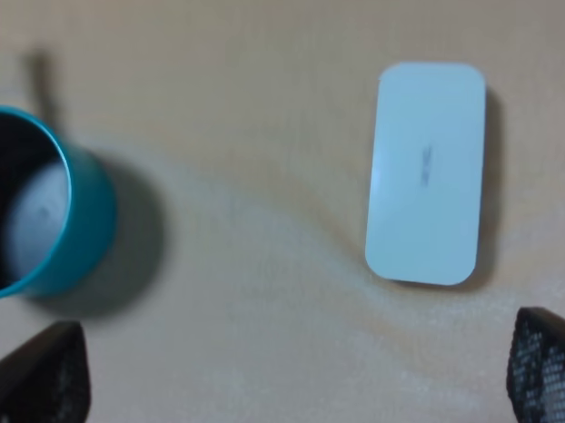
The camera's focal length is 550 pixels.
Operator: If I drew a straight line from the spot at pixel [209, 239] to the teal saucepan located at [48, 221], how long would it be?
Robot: ~11 cm.
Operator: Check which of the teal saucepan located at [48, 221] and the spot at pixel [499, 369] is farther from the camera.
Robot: The teal saucepan located at [48, 221].
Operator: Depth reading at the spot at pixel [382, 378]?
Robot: ~33 cm.
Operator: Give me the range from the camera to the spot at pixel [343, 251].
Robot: ~35 cm.
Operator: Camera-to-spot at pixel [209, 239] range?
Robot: ~36 cm.
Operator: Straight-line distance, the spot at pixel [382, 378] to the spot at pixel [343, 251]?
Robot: ~8 cm.
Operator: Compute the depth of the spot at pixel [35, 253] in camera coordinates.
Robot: ~37 cm.
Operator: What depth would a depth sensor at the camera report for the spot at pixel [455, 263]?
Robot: ~31 cm.
